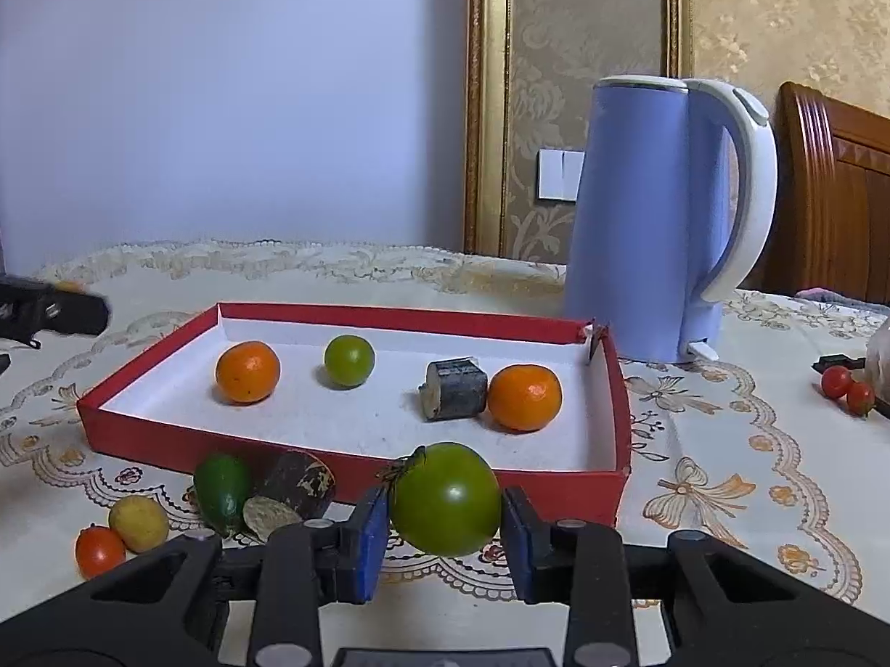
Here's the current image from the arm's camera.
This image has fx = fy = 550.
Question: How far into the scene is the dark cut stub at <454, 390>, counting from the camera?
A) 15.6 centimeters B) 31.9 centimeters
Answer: B) 31.9 centimeters

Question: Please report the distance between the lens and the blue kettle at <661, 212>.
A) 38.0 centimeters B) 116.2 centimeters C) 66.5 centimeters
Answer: A) 38.0 centimeters

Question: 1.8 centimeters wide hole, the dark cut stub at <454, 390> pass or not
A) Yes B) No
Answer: B) No

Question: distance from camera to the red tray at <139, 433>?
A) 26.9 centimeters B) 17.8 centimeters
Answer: A) 26.9 centimeters

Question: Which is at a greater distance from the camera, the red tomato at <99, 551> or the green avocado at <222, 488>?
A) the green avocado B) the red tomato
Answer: A) the green avocado

